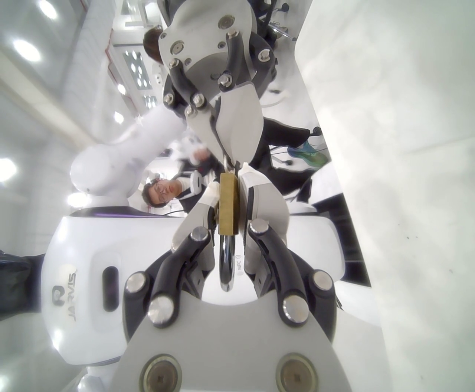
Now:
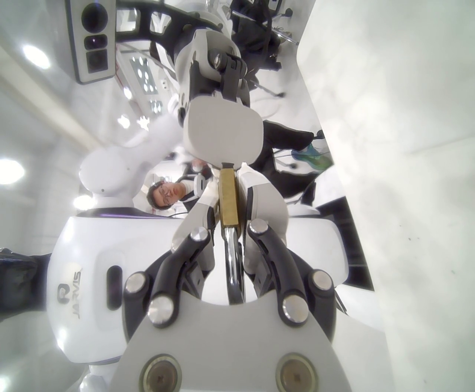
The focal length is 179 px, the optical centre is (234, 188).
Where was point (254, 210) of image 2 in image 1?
moved
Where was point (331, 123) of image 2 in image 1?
[329, 121]
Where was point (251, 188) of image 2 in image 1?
moved
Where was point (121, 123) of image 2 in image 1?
[116, 118]
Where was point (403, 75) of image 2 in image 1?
[404, 73]
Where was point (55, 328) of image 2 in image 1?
[50, 330]
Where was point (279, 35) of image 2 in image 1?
[275, 30]
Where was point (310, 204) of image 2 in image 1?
[306, 201]
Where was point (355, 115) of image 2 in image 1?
[354, 113]
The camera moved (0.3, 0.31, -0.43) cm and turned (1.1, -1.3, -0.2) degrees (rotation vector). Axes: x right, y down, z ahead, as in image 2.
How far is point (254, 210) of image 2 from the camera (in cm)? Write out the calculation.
Same point in image 1: it moved, so can't triangulate
Depth ≈ 9.6 cm
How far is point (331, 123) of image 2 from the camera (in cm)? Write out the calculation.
Same point in image 1: (329, 121)
Lens distortion: small
With the camera's turn undone = (329, 121) rotated by (-1.1, 1.3, 0.2) degrees = (334, 124)
Disparity in x = 334 - 331 = 3 px, too small to triangulate
Depth ≈ 32.0 cm
